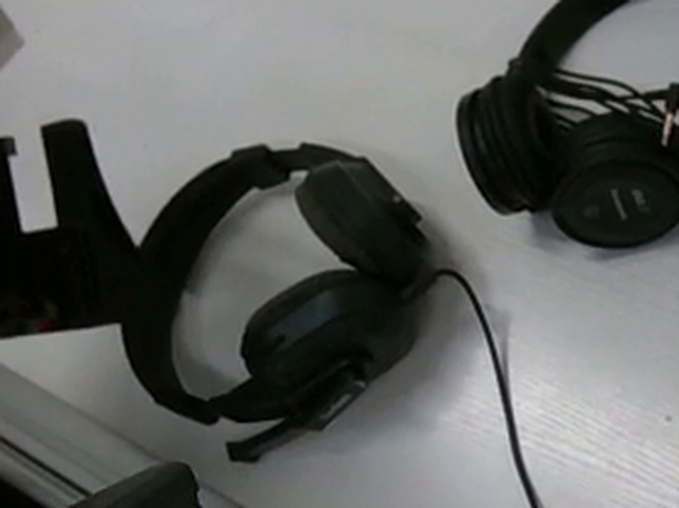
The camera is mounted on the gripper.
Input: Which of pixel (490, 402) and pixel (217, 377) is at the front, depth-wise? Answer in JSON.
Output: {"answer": "pixel (490, 402)"}
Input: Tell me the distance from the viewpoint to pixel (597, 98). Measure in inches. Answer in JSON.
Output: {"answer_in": 18.0}
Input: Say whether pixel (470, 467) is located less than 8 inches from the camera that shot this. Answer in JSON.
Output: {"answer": false}
